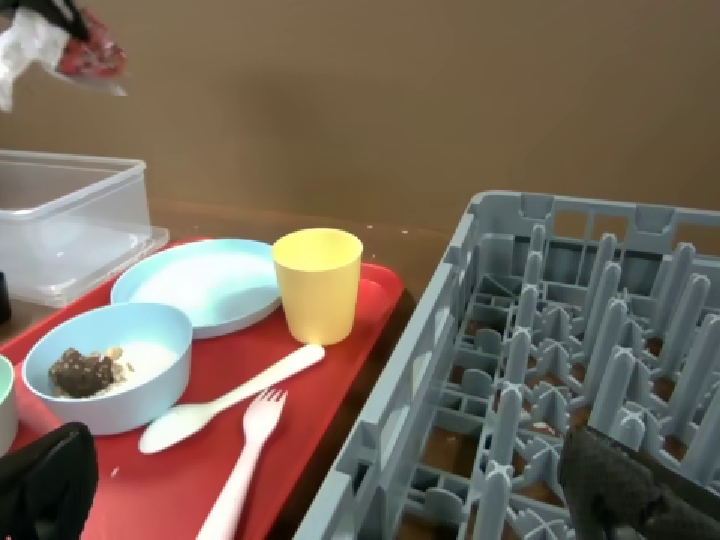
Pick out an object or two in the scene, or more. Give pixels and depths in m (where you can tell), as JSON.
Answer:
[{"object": "tub", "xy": [18, 210]}, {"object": "napkin", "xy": [3, 56], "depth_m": 0.390}]

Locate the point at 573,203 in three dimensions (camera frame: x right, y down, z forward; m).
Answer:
(0.186, -0.058, 0.435)

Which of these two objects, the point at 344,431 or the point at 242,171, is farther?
the point at 242,171

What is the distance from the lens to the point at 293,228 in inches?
25.70

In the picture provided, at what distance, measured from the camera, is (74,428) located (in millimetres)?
85

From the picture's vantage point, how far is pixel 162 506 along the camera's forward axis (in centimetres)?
28.1

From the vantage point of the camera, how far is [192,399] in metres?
0.361

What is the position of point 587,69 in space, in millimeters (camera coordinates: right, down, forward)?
(233, -206, 512)

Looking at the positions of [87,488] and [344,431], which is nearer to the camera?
[87,488]

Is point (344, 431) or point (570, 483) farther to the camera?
point (344, 431)

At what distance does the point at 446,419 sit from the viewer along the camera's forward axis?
33.7cm

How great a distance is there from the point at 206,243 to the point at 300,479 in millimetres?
348

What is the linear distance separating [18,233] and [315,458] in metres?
0.364

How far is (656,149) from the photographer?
52.6 cm

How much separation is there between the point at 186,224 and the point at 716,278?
0.603 meters

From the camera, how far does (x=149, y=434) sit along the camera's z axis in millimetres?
323

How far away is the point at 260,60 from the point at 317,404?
458 millimetres

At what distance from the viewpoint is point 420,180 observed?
0.621m
